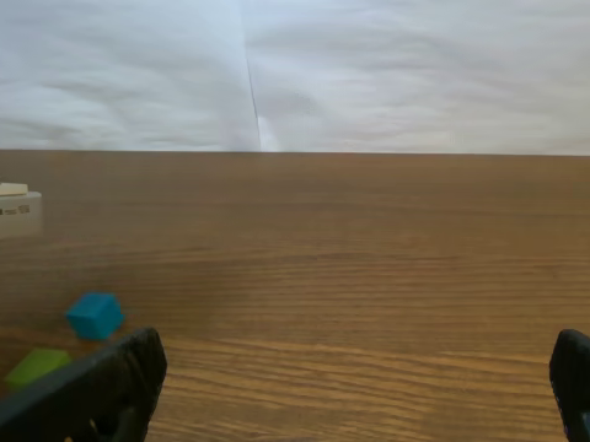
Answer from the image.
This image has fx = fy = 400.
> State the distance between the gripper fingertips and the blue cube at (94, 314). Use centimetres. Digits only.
30.6
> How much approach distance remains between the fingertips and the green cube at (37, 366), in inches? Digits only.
4.7
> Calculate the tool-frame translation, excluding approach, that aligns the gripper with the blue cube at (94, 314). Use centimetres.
21.2 to the left, 14.1 down
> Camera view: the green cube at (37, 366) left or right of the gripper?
left
